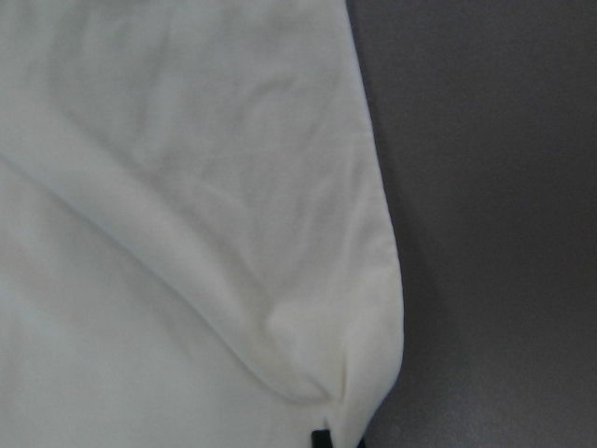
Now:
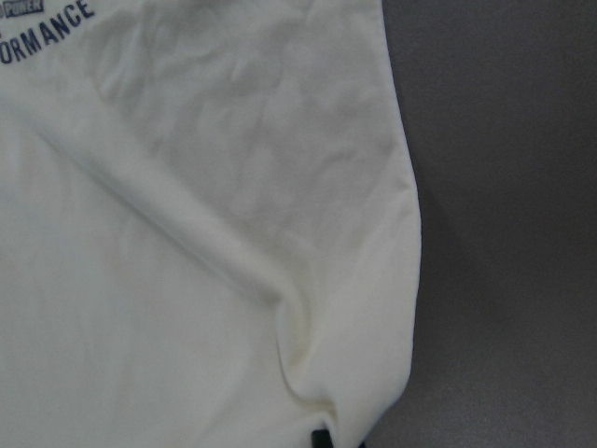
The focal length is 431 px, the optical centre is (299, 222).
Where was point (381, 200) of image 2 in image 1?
[328, 142]
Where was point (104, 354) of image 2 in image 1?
out of view
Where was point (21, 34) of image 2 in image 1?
out of view
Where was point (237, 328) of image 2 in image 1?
[148, 310]
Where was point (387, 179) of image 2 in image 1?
[336, 115]
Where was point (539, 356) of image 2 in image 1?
[520, 333]
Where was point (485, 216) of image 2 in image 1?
[458, 162]
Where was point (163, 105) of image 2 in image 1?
[35, 14]
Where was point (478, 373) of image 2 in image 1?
[447, 357]
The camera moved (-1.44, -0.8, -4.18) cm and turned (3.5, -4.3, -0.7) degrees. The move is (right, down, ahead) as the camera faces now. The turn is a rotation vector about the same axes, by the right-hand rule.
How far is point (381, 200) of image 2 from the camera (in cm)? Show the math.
In image 1: (328, 142)
Lens distortion: small
Without the rotation = (328, 142) rotated by (-3.5, 4.3, 0.7) degrees = (361, 169)
Disparity in y = 169 − 200 = -31 px
Pixels from centre = 169 − 222 = -53 px
Depth = (focal length × move down − pixels from centre × move ahead) / disparity = (431 × (-0.8) − (-53) × (-4.18)) / (-31) = (-344.8 − 221.54) / (-31) = -566.34 / (-31) = 18.3 cm
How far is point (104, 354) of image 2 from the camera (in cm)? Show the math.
In image 1: out of view, so can't triangulate
Estimated depth ≈ 20.9 cm
